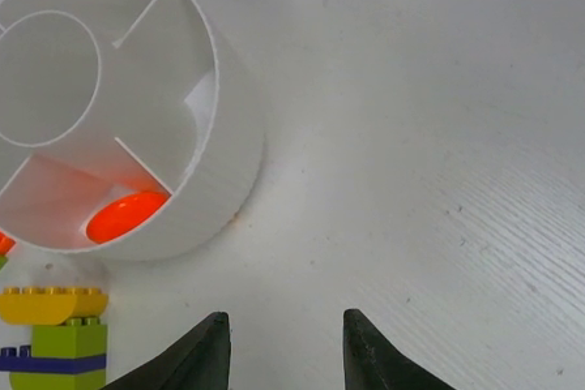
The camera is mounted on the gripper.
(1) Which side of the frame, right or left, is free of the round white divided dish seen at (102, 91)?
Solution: right
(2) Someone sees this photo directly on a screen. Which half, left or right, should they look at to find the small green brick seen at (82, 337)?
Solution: left
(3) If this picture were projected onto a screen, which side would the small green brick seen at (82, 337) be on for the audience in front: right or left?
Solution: left
